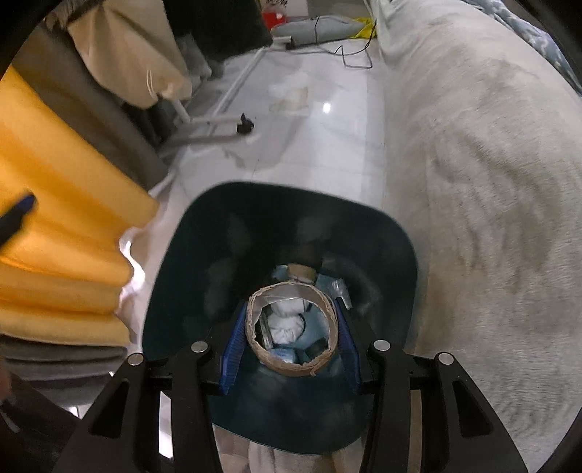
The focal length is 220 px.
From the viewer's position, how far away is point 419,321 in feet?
0.46

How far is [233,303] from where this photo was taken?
333 mm

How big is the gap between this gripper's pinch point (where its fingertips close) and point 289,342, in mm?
297

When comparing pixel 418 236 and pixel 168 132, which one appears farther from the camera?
pixel 168 132

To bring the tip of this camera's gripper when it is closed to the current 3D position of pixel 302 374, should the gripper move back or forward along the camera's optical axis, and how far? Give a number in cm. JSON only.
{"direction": "back", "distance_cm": 3.7}

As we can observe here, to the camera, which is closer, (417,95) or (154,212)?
(417,95)

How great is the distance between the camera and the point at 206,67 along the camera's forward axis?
0.46 meters

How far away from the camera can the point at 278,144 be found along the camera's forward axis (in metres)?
0.56

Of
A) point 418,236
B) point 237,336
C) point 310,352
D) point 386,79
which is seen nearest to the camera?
point 237,336

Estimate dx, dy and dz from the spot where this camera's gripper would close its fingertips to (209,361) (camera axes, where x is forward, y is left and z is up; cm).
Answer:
(-5.9, 3.1, -0.6)

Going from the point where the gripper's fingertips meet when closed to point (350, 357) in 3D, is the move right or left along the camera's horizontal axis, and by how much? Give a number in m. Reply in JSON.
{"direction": "right", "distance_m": 0.022}

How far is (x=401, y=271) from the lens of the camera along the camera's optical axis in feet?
0.57

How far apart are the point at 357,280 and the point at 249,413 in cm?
26.3

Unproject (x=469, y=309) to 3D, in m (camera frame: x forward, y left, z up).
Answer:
(0.090, -0.098, -0.035)

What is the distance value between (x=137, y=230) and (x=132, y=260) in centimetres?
9.0

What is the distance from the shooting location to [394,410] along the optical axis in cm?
4.3

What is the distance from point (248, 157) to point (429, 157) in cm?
48.8

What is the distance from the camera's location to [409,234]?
0.652ft

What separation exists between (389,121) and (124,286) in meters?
0.79

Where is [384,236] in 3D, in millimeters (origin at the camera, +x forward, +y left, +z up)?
(186, -83, 8)

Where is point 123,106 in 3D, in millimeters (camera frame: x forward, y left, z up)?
(347, 406, 339)

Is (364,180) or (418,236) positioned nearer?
(418,236)

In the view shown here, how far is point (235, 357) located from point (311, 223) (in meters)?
0.18

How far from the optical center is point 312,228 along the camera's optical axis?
0.25m

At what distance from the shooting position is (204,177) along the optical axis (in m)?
0.56

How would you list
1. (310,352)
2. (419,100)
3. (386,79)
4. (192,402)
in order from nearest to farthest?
(192,402) < (419,100) < (310,352) < (386,79)

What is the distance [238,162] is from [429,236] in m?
0.53
